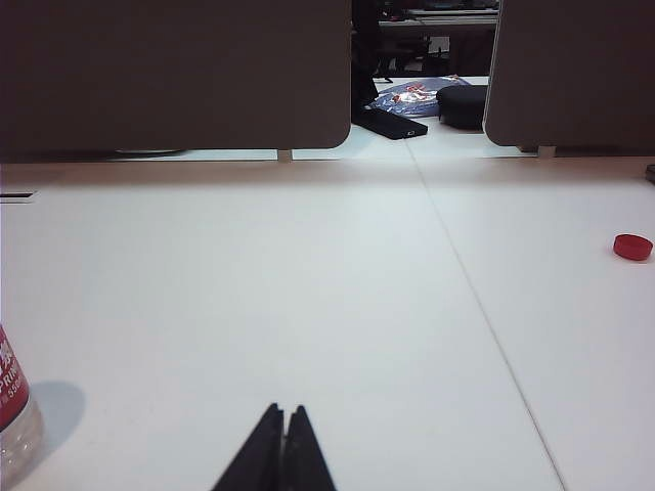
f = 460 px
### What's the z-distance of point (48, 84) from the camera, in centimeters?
65.5 centimeters.

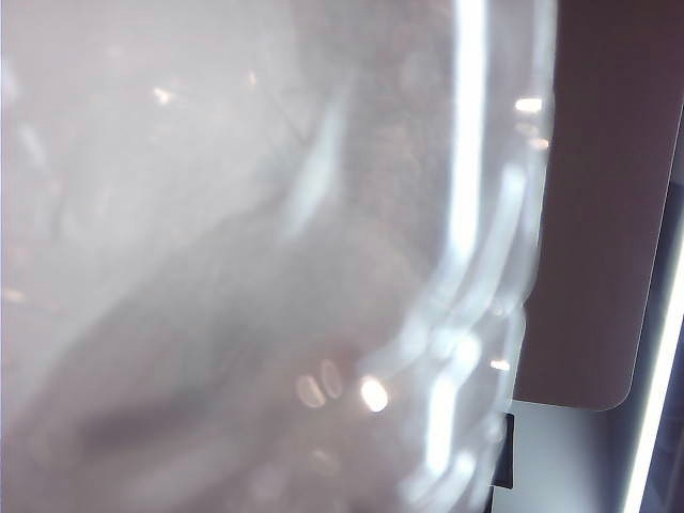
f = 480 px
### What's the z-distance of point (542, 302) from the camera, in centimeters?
51.6 centimeters.

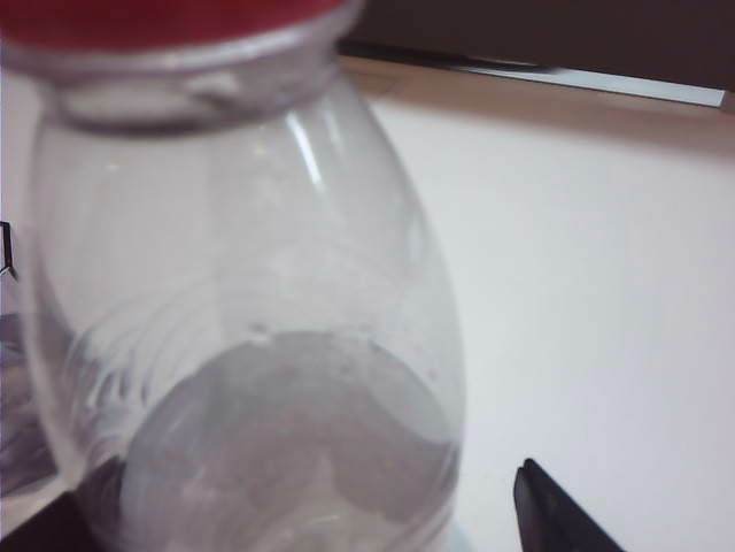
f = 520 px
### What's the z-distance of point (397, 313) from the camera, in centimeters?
31.1 centimeters.

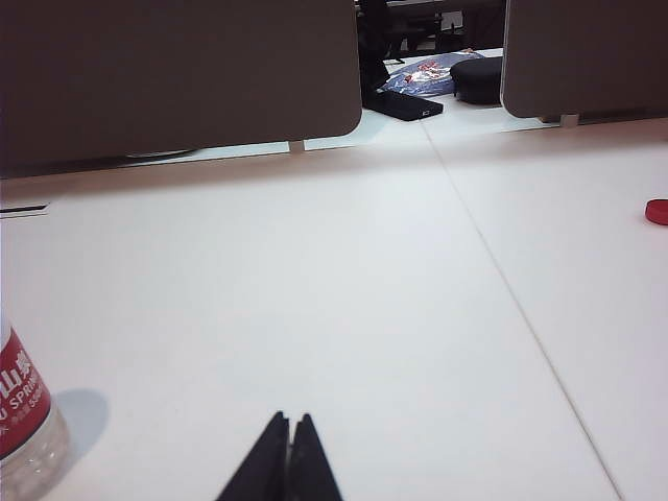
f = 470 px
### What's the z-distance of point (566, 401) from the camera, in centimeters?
27.6 centimeters.

